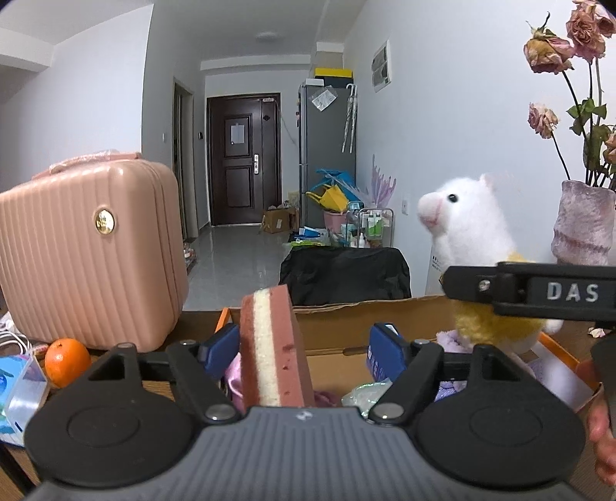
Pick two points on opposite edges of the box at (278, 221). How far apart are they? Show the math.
Actual size ≈ 39.1 cm
Edge pixels: (262, 221), (289, 221)
Size in pixels = 289 - 262 = 27 px
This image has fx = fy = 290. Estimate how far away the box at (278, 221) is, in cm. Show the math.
Depth = focal length * actual size / size in pixels = 290 * 39.1 / 27 = 420.0 cm
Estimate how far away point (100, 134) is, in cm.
200.1
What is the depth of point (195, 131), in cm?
362.0
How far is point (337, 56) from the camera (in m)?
2.935
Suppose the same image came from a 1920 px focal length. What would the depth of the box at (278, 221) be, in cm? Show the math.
Depth = focal length * actual size / size in pixels = 1920 * 39.1 / 27 = 2780.4 cm
